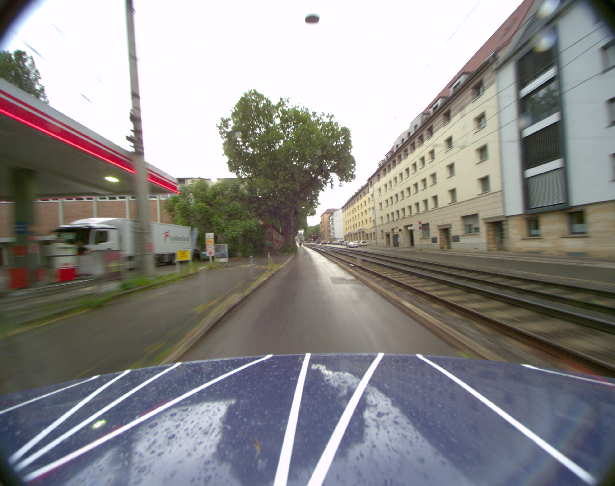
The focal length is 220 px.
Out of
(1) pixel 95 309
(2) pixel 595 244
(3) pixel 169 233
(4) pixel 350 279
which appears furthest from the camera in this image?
(3) pixel 169 233

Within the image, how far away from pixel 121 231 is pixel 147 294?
9.94m

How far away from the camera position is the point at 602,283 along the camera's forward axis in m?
8.13

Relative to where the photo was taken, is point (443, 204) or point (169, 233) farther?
point (443, 204)

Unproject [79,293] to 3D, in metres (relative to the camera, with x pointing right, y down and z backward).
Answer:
(-8.73, 1.82, -8.22)

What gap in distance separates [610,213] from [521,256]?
5183 millimetres

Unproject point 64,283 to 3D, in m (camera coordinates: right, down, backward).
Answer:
(-10.00, 1.57, -8.84)

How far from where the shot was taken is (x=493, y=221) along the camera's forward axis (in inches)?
770

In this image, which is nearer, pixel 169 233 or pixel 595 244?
pixel 595 244

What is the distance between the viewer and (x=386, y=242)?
143ft

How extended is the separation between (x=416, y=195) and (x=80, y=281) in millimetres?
35195

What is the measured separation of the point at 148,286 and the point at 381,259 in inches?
739

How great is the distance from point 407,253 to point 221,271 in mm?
24028

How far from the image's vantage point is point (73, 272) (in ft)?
30.3

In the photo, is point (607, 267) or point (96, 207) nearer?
point (607, 267)

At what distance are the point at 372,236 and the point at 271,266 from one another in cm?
5327

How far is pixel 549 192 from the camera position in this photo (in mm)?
15088

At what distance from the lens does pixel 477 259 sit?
1801 cm

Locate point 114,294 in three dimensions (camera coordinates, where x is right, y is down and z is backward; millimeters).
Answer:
(-5984, 1493, -6644)

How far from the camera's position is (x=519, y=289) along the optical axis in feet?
25.2

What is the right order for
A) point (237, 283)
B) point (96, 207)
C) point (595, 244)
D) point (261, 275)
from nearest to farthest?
point (237, 283), point (261, 275), point (595, 244), point (96, 207)

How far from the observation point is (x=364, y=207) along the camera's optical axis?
65972mm

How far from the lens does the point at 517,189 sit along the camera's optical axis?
17.2m
